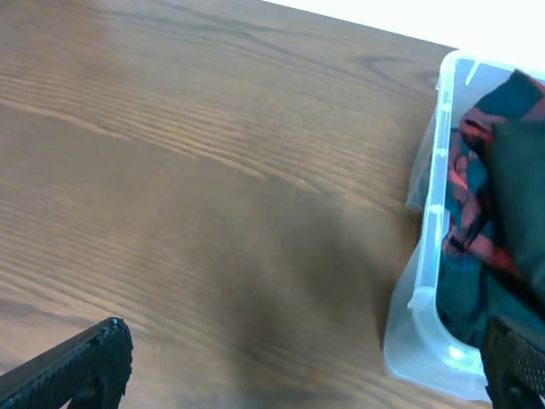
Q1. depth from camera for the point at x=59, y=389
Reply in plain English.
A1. It's 77 millimeters away.

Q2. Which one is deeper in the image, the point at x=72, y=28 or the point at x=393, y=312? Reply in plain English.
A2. It's the point at x=72, y=28.

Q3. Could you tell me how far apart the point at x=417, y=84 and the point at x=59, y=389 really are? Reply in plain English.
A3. I get 526 millimeters.

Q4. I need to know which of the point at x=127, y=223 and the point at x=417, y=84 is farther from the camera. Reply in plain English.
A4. The point at x=417, y=84, I'd say.

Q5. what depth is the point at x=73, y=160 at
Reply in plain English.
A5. Close to 396 millimeters.

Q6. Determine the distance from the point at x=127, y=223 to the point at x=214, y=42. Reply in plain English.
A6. 301 millimeters or so.

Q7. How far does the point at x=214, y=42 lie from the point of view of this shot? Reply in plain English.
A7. 524 millimeters or so.

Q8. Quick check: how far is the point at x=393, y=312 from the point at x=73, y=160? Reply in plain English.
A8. approx 348 millimeters

